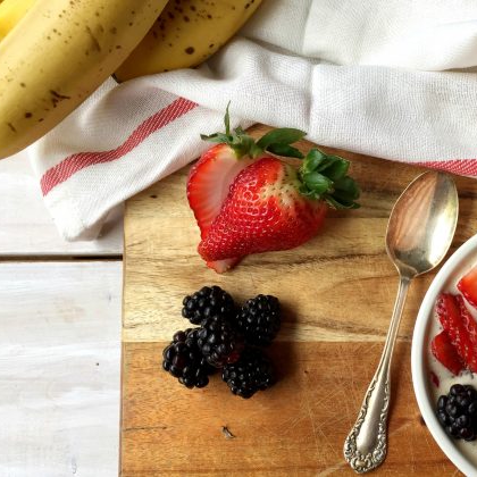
How far would I have to move to get from the whole strawberry at pixel (x=262, y=193) to the point at (x=283, y=160) in a straight line in metres? Just the number.

0.031

how far between the sliced strawberry at pixel (x=212, y=183) and the silver spoon at pixel (x=412, y=260)
I need it in metres. Just the number.

0.103

Need depth of the sliced strawberry at pixel (x=212, y=183) from the camera. I need it in metres. Just the number.

0.586

